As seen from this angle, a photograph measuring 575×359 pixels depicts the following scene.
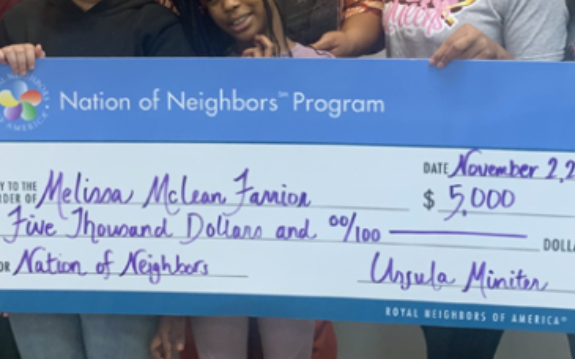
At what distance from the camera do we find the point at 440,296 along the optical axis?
1563 millimetres

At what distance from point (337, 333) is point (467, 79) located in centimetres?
107

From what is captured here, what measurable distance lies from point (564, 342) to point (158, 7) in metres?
1.54

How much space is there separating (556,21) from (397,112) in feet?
1.18

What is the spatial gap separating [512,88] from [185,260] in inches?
27.1

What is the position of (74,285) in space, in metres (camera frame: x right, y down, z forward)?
(-0.42, 0.21, 1.56)

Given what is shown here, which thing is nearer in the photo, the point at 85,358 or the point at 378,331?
the point at 85,358

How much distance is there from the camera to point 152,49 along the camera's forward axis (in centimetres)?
153

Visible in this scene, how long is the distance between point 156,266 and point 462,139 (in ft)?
2.06

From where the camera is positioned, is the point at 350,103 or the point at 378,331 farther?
the point at 378,331

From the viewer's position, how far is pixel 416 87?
1.48 metres

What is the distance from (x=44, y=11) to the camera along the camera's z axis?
1.54m

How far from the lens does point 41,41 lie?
152 cm

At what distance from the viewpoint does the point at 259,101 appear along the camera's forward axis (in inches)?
58.9

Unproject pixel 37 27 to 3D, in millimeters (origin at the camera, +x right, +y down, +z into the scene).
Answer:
(-490, -297, 1528)

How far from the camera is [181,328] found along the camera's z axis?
1664 millimetres

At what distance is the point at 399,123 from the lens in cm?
150

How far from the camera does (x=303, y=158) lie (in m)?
1.52

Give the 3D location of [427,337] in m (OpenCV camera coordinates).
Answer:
(0.31, 0.35, 1.82)

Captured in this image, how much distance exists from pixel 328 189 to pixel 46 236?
56 cm
